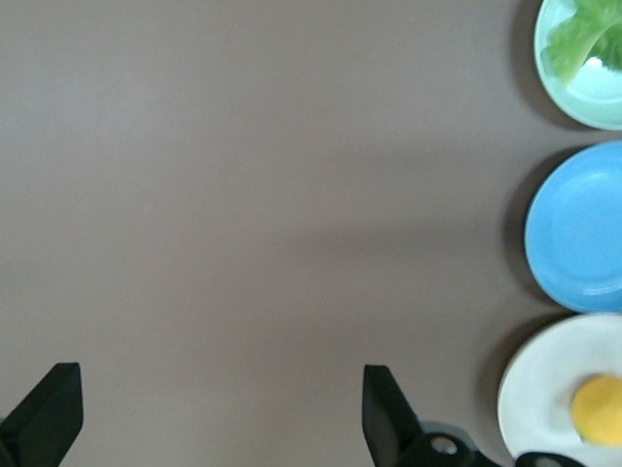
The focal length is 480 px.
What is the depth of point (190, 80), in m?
0.529
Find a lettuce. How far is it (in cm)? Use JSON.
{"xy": [596, 20], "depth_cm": 50.2}
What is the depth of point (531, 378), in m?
0.579
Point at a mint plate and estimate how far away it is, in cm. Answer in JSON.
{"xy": [594, 108], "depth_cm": 52.3}
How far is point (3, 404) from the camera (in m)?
0.594
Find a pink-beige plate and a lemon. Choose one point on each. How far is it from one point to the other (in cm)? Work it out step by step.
Pink-beige plate: at (538, 383), depth ≈ 58.2 cm
Lemon: at (609, 409), depth ≈ 54.3 cm
Difference across the image ≈ 5.9 cm
Depth difference = 58.2 - 54.3 = 3.9 cm
Total distance = √(difference across the image² + depth difference²) = √(5.9² + 3.9²) = 7.1 cm
